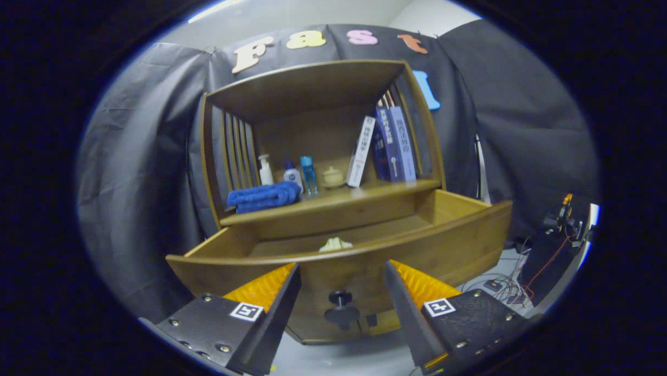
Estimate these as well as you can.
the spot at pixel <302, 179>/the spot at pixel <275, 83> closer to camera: spot at pixel <275, 83>
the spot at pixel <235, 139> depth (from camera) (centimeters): 52.0
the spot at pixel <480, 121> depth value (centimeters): 71.7
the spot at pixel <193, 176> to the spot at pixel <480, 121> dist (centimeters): 157.7
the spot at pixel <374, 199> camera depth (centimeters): 35.4
